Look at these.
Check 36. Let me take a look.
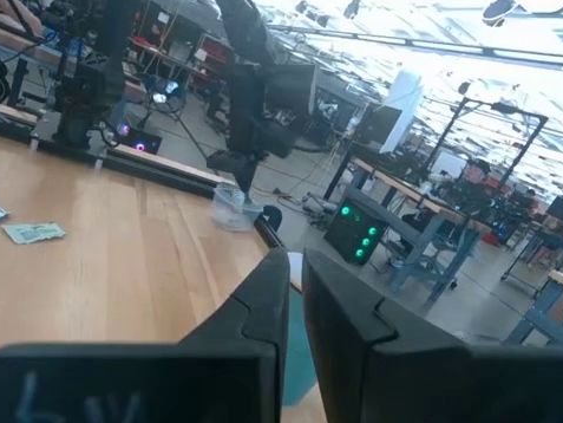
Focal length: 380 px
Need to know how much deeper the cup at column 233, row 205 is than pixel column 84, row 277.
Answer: 0.30 m.
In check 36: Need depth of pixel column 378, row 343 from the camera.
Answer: 0.06 m.
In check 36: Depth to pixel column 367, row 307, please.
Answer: 0.07 m.
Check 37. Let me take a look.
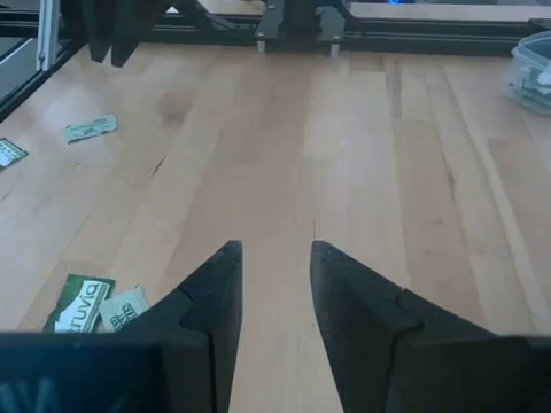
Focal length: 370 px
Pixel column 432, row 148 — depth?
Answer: 0.41 m.
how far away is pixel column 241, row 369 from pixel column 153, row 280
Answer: 0.10 m.
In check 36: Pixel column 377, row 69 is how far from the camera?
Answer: 5.04 m.
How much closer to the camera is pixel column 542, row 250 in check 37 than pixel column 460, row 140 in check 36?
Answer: 3.75 m.
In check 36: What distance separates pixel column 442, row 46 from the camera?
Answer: 4.75 m.
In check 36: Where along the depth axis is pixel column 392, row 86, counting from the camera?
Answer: 4.78 m.
